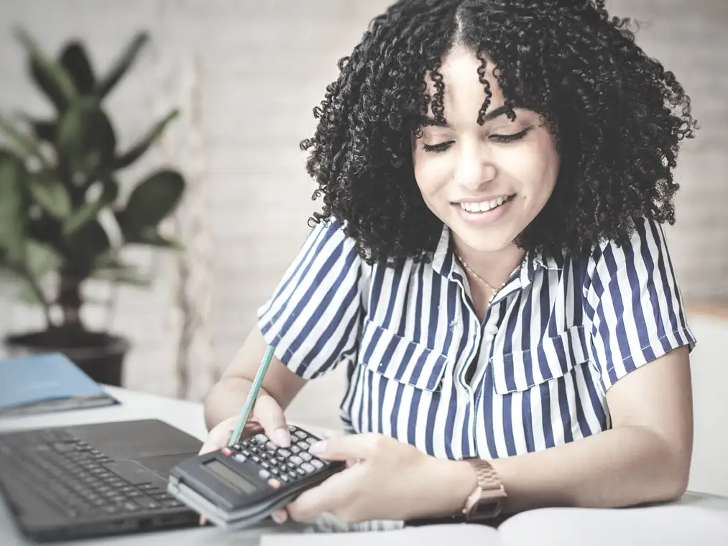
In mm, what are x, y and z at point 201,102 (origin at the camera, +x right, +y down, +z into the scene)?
(-395, -415, 2232)

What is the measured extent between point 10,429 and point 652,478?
0.61 m

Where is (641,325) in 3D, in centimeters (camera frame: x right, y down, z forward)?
(27, 5, 89)

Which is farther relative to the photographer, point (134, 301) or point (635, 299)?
point (134, 301)

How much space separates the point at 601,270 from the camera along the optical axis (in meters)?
0.95

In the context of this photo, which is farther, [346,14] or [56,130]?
[346,14]

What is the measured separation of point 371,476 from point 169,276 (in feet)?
5.06

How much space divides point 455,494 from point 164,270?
62.5 inches

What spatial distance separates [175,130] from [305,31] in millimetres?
429

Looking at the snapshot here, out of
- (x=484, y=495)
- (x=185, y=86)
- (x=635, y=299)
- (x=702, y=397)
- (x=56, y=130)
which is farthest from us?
(x=185, y=86)

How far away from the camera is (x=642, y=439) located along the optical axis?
82cm

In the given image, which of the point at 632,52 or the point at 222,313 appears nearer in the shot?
the point at 632,52

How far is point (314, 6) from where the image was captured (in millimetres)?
2338

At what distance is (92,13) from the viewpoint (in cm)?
212

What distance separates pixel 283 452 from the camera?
0.78 metres

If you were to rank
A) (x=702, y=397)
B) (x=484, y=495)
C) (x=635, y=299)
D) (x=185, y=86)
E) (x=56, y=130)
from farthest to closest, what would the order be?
(x=185, y=86)
(x=56, y=130)
(x=702, y=397)
(x=635, y=299)
(x=484, y=495)

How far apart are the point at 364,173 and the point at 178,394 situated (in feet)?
3.98

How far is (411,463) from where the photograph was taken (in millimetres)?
747

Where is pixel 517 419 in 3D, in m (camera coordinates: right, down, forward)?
(0.17, 0.16, 0.98)

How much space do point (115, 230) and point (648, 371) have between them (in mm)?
1560

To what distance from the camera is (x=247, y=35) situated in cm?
227

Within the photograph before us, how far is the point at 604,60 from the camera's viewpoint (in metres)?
0.92

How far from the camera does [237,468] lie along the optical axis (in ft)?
2.43
